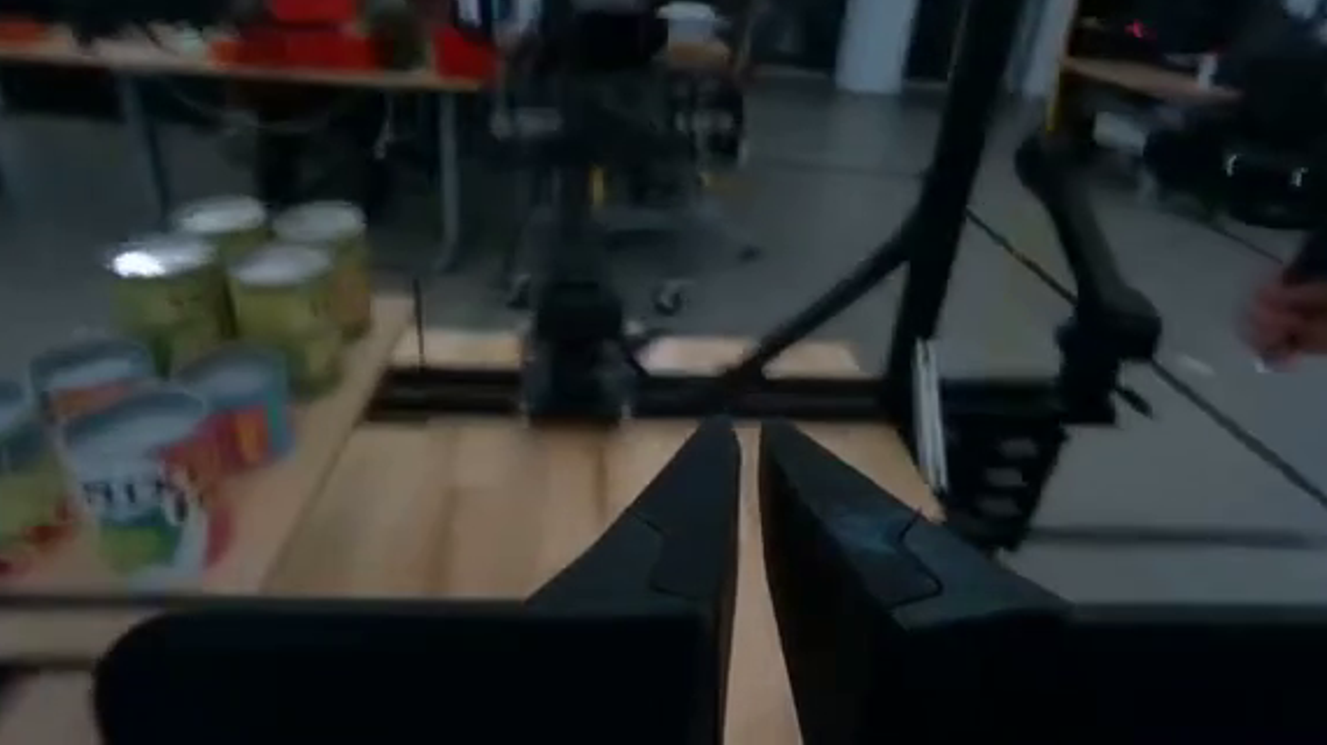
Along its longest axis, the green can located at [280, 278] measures 10.1 cm.
